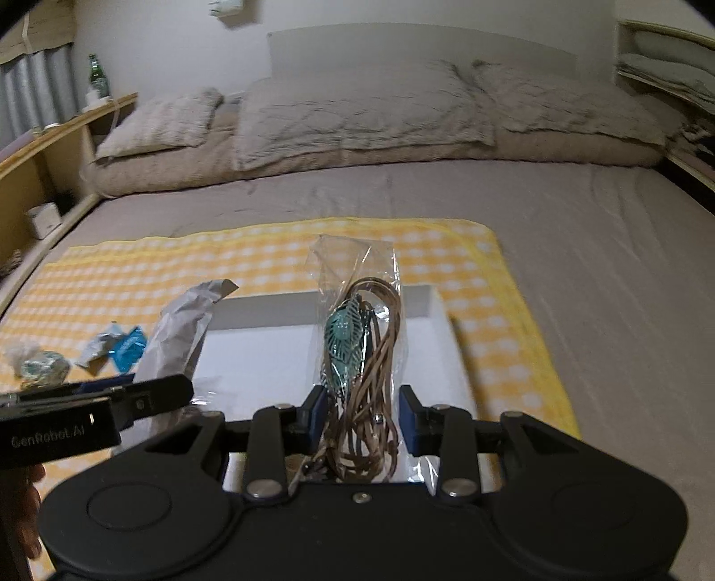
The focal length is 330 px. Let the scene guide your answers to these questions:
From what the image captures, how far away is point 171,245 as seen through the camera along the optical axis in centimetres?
58.6

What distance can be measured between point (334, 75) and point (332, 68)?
0.161 metres

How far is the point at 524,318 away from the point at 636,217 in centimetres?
52.2

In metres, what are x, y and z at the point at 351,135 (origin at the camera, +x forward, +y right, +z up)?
(0.781, -0.038, 0.455)

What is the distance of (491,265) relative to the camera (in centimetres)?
48.7

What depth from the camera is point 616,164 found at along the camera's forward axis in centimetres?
78.8

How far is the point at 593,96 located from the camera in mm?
752

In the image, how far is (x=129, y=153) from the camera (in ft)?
2.438

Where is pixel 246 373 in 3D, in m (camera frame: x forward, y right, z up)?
(0.360, -0.137, -0.072)

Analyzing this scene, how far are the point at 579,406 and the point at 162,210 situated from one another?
37.04 inches

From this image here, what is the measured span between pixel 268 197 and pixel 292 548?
2.505ft

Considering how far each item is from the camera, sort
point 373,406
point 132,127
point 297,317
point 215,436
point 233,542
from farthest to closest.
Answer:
point 132,127
point 297,317
point 373,406
point 215,436
point 233,542

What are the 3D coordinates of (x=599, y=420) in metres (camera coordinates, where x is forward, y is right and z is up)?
(0.283, 0.255, -0.120)

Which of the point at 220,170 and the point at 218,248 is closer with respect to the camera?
the point at 218,248

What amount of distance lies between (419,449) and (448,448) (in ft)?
0.089

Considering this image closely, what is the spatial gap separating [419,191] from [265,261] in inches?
14.53

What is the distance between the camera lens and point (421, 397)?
0.330 metres

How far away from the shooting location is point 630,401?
29.1 centimetres

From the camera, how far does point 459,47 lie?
2.897 ft

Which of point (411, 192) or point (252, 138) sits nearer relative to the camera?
point (411, 192)

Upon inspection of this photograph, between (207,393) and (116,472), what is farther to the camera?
(207,393)

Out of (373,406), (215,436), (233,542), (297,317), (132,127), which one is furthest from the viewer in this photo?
(132,127)

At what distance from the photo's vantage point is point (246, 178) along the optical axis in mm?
806
